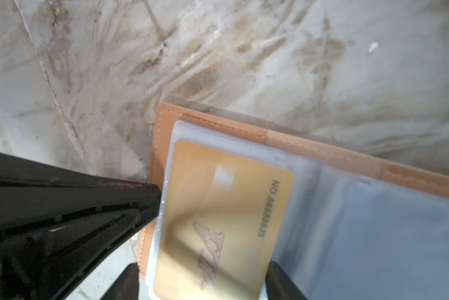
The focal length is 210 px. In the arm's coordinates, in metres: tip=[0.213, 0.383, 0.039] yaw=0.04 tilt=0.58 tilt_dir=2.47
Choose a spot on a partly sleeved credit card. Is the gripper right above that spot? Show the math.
Partly sleeved credit card: pixel (218, 228)
Going straight down, the gripper lands at: (207, 269)
Gap right in the image: about 0.005 m
Gap up in the image: about 0.020 m
Image right, in the arm's axes = (cos(yaw), sin(yaw)) = (cos(0.04), sin(0.04)) = (0.999, 0.040)
Image up, in the arm's axes = (-sin(yaw), cos(yaw)) = (-0.040, 0.999)
Move = gap right * image right + gap up * image up = 0.005 * (0.999, 0.040) + 0.020 * (-0.040, 0.999) = (0.004, 0.020) m
Goal = tip + move = (0.213, 0.383) + (0.004, 0.020) = (0.217, 0.403) m
Distance to move = sqrt(0.004^2 + 0.020^2) = 0.02040 m
Lined up (within 0.02 m)? 0.02040 >= 0.02, so no
